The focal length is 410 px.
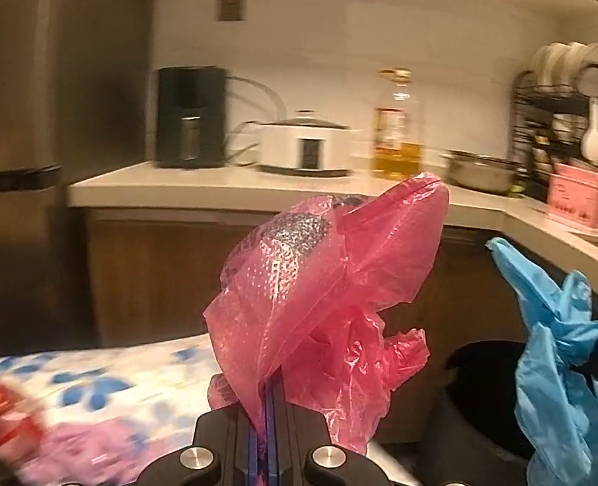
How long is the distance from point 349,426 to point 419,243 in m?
0.069

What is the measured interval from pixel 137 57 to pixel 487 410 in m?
1.314

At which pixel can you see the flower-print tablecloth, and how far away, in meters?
(145,375), 0.457 meters

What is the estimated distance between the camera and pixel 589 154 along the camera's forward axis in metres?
0.932

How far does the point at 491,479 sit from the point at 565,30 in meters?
1.748

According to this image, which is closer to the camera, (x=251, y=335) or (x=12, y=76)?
(x=251, y=335)

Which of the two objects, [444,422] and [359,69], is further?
[359,69]

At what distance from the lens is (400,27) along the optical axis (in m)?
1.286

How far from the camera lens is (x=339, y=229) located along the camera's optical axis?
13.5cm

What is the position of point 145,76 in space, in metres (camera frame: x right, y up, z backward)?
(-0.506, 0.579, -1.242)

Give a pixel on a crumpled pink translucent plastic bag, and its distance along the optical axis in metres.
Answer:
(324, 303), 0.124 metres

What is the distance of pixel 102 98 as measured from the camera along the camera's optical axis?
0.943m

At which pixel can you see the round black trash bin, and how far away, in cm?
[482,408], 44.5 cm

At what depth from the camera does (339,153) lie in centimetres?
111.7

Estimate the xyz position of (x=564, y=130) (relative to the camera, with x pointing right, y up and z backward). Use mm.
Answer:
(833, 365, -1046)

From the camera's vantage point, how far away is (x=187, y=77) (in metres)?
1.086

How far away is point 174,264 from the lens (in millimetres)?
901

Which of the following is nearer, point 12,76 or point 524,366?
point 524,366

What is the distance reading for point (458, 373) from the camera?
430 millimetres

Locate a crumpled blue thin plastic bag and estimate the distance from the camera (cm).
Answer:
[561, 395], 13.6 cm

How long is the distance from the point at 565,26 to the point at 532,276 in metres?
1.726
